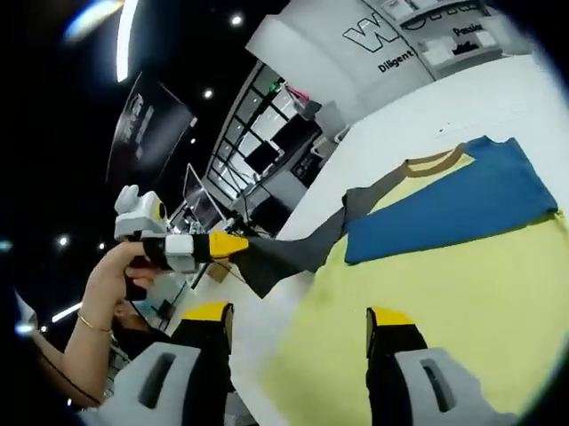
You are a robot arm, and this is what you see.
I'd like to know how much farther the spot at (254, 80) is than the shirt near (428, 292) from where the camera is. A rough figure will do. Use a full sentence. Behind the shirt near (428, 292), at a greater camera distance, sits the spot at (254, 80), by 2783mm.
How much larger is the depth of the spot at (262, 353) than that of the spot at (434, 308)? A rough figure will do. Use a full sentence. In this image, the spot at (262, 353) is behind the spot at (434, 308) by roughly 117mm.
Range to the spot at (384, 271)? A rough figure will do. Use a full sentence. The camera sees the spot at (384, 271) at a depth of 201mm.
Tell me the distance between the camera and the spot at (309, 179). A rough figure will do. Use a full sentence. From where the picture was taken, the spot at (309, 179) is about 2187mm away.
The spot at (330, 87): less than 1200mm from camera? no
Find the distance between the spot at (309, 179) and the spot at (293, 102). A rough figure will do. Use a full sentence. The Euclidean distance from the spot at (309, 179) to the spot at (293, 102) measures 1170mm.
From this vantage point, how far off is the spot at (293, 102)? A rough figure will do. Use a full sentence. Seen from the camera, the spot at (293, 102) lies at a depth of 2213mm.
